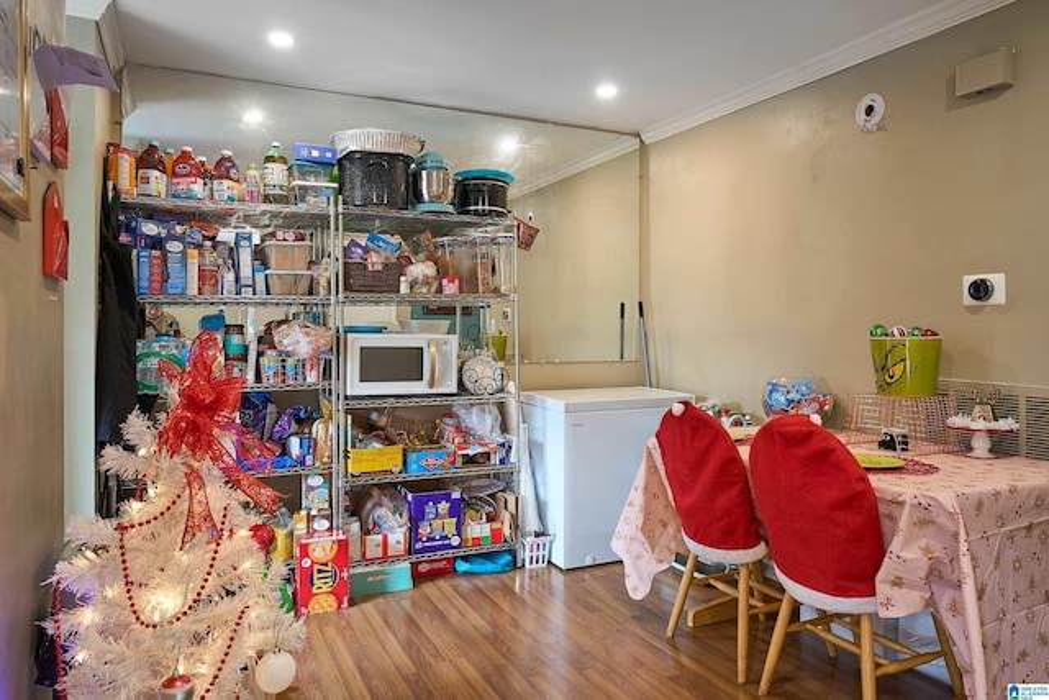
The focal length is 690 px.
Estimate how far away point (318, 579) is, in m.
3.04
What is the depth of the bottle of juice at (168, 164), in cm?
306.4
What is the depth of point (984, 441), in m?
2.42
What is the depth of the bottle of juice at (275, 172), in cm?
318.6
